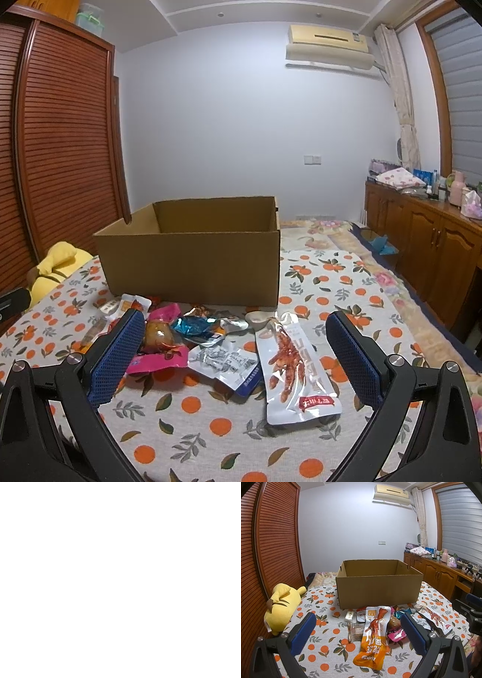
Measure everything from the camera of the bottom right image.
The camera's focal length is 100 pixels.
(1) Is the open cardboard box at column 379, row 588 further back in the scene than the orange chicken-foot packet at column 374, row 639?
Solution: yes
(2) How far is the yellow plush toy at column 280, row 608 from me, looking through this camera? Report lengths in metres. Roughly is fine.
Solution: 0.39
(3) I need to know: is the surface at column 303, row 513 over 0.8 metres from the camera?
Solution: yes
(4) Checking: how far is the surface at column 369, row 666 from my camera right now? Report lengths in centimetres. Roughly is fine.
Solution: 16
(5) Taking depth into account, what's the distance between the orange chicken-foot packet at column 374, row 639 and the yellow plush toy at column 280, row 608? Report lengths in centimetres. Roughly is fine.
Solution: 49
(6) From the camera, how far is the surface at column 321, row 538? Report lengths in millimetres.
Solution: 1948
